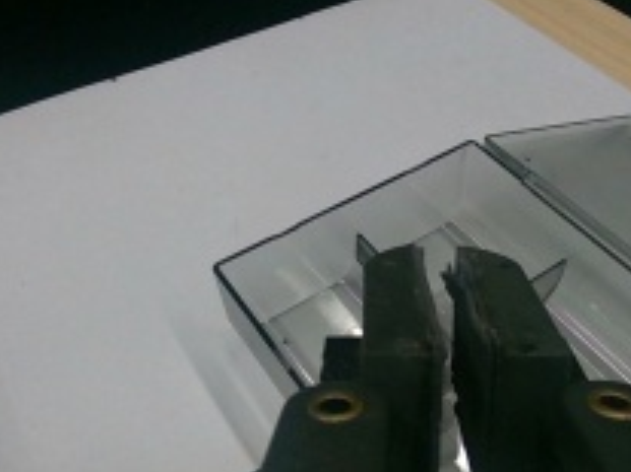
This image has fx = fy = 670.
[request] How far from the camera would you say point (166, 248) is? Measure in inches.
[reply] I'd say 12.0 in.
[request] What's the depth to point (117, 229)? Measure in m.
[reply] 0.314 m from the camera.
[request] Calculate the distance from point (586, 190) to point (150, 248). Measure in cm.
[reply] They're about 19.8 cm apart.
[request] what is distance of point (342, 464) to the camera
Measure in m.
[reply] Close to 0.064 m.
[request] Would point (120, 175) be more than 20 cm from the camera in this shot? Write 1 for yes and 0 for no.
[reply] 1
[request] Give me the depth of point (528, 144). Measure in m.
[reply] It's roughly 0.289 m from the lens.
